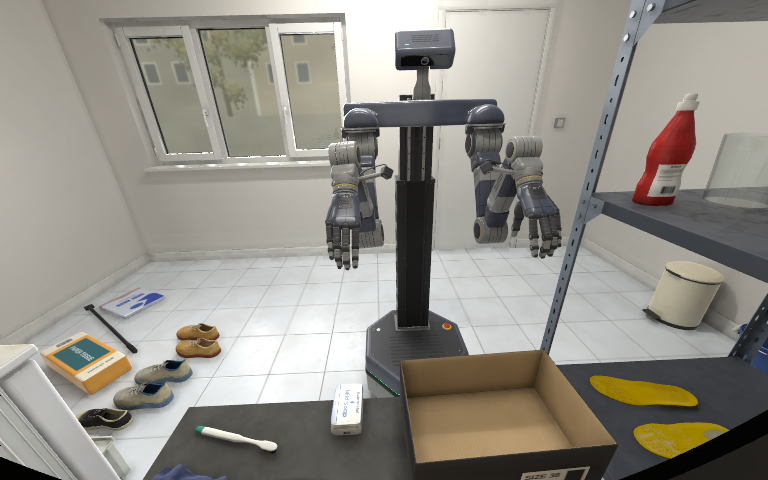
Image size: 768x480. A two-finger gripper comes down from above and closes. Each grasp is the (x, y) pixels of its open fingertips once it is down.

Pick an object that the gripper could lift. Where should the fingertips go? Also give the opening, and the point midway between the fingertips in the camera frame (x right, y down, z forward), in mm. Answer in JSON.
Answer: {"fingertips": [[330, 412], [367, 409]], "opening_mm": 80, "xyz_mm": [-74, 363, 591]}

